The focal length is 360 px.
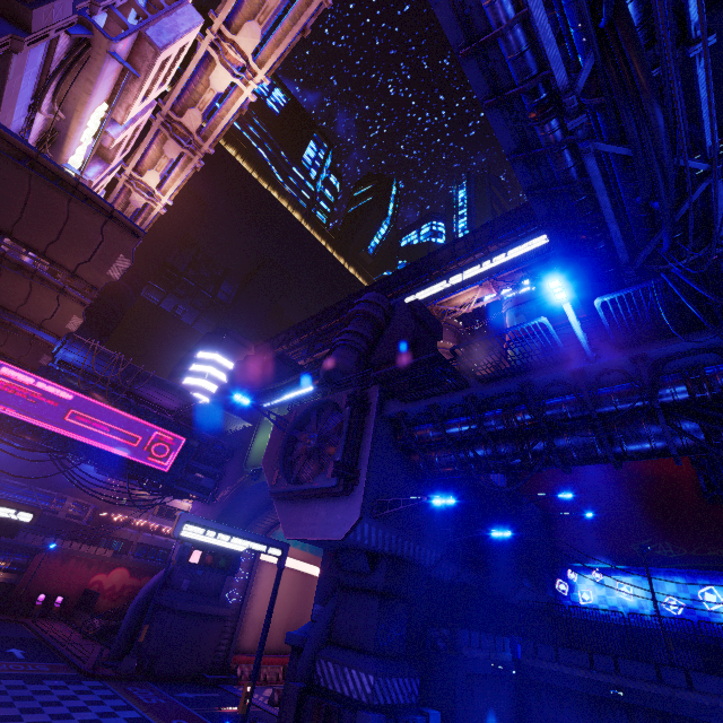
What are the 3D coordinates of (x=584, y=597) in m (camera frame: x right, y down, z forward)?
(14.19, 14.98, 22.98)

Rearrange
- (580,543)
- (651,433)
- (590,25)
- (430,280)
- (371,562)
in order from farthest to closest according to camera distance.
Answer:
(430,280) > (580,543) > (371,562) > (651,433) > (590,25)

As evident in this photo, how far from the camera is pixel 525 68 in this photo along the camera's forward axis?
377 inches

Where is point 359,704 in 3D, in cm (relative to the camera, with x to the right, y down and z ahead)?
(-6, 1137, 1198)

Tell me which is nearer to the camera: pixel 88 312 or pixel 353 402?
pixel 353 402

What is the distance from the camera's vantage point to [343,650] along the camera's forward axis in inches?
532

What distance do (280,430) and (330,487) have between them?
262 inches

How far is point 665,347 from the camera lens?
9516 millimetres

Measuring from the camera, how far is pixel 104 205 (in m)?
9.21

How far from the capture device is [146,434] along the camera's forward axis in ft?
86.2

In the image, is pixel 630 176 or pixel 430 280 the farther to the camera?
pixel 430 280

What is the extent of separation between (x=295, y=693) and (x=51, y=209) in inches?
683

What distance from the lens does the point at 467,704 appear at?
14.7m

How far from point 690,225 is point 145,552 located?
5641cm

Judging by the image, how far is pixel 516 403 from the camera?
1280 cm

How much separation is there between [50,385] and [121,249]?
1846 cm

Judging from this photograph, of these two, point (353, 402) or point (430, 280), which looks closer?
point (353, 402)

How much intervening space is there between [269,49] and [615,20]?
15128 mm

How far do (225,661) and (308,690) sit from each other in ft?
59.1

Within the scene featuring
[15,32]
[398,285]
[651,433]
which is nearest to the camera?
[15,32]

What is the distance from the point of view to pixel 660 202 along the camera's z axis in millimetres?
6488

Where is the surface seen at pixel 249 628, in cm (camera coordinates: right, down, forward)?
(-895, 2128, 2880)

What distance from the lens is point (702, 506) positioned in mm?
22188
